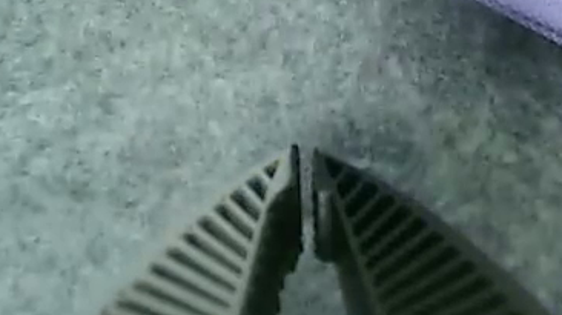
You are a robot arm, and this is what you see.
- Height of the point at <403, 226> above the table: 0.044 metres
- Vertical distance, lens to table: 0.152 metres
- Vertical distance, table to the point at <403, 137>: 0.000 metres
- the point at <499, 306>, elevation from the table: 0.063 metres
